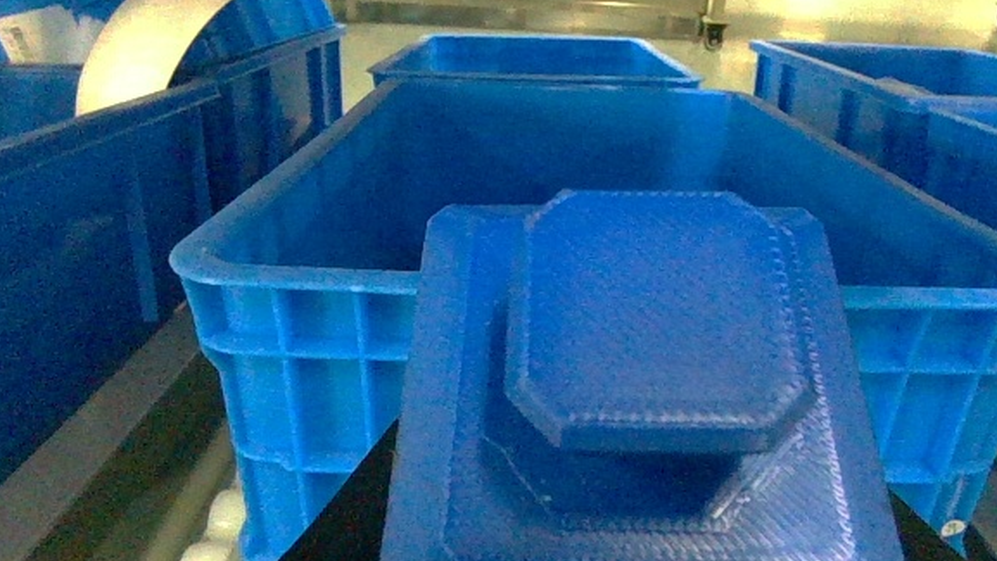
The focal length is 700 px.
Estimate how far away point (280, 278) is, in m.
0.22
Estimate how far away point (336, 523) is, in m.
0.07
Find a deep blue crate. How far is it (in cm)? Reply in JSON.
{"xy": [635, 399], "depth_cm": 5.6}
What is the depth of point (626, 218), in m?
0.07
